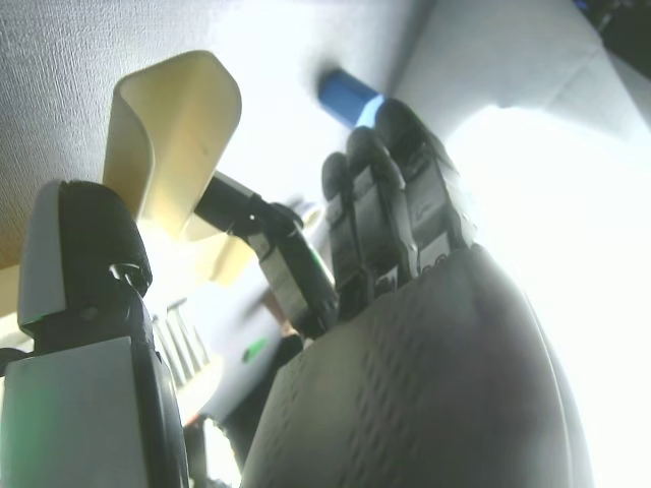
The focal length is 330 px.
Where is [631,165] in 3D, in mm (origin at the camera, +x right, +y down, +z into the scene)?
(214, -71, 249)

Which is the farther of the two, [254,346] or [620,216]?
[254,346]

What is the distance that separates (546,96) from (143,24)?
276 mm

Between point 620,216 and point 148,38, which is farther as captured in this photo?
point 620,216

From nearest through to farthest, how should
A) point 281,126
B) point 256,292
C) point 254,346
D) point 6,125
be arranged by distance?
point 6,125 → point 281,126 → point 256,292 → point 254,346

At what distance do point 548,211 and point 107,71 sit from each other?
1.143 ft

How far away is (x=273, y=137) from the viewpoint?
0.236 metres

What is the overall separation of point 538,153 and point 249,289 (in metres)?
0.319

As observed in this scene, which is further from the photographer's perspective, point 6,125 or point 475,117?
point 475,117

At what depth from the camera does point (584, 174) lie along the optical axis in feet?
0.909

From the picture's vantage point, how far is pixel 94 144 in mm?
138

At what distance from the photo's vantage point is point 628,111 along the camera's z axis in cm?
23.6

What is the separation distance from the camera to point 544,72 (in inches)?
10.18

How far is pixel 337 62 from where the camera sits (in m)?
0.239

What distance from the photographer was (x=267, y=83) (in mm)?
197

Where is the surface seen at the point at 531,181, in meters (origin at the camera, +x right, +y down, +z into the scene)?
(0.171, -0.073, 0.313)

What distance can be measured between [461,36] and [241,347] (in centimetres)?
47.4

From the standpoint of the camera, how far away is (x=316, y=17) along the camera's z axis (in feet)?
0.633

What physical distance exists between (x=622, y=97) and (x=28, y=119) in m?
0.337

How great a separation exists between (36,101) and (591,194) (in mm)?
359

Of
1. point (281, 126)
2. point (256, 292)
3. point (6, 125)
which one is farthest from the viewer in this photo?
point (256, 292)

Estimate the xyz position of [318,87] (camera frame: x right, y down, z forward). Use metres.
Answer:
(-0.021, -0.124, 0.243)

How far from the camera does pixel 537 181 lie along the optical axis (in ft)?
1.014
